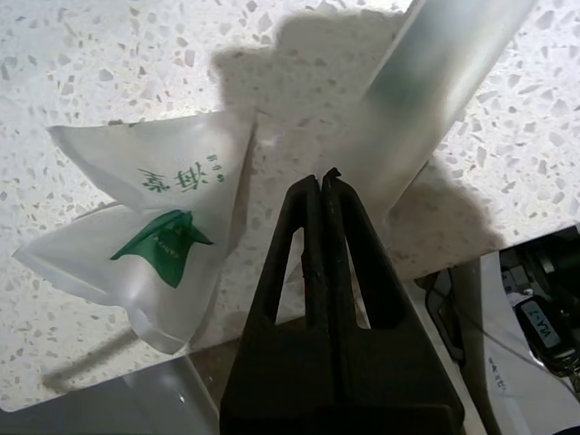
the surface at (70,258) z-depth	137 millimeters.
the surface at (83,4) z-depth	146 millimeters.
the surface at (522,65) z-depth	130 millimeters.
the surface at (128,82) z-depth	151 millimeters.
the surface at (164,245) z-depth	141 millimeters.
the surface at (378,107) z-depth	139 millimeters.
